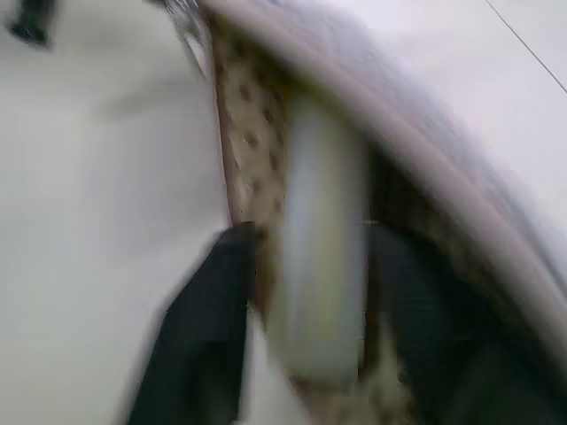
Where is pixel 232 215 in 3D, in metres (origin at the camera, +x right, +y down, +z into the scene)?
(-0.015, 0.001, 0.116)

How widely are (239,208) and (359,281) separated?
43mm

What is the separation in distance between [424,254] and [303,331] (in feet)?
0.15

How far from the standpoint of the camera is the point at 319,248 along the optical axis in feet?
0.34

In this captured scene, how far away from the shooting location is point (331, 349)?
3.88 inches

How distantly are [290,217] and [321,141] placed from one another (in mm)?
25

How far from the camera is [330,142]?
106mm

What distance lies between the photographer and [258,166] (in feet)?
0.38

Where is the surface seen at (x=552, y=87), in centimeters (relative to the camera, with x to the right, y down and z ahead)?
(19.6, -8.9, 24.7)

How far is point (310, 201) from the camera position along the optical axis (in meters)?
0.11

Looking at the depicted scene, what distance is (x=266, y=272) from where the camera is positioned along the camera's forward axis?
0.338 feet

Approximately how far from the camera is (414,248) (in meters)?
0.07

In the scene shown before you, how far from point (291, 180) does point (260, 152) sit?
0.048 feet

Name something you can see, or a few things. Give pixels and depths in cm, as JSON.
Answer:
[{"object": "stubby pale yellow highlighter", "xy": [320, 265], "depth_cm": 10.3}]

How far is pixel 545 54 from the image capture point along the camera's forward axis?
0.865 ft
